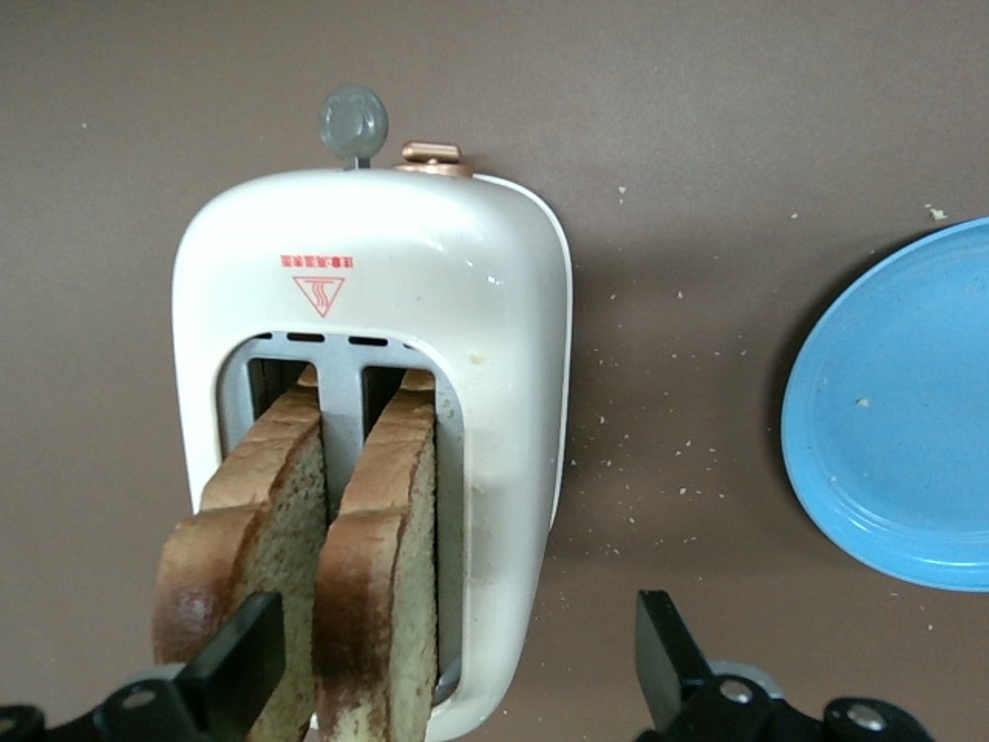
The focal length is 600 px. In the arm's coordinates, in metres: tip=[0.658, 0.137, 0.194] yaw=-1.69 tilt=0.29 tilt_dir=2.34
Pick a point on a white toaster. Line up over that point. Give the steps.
White toaster: pixel (370, 292)
Spot straight below the gripper: (490, 526)
Offset right in the picture ≈ -0.037 m
Offset up in the picture ≈ 0.078 m
Picture right, in the arm's axes = (cos(yaw), sin(yaw)) = (cos(-1.69), sin(-1.69)) = (-0.119, -0.993)
Picture up, in the arm's axes = (-sin(yaw), cos(yaw)) = (0.993, -0.119)
Move = offset right × picture right + offset up × picture up = -0.037 × (-0.119, -0.993) + 0.078 × (0.993, -0.119) = (0.082, 0.027) m
Target = tip + move = (0.658, 0.137) + (0.082, 0.027) = (0.740, 0.164) m
Distance to move = √(0.082² + 0.027²) = 0.086 m
Lined up to begin with (within 0.02 m)? 0.086 ≥ 0.02, so no
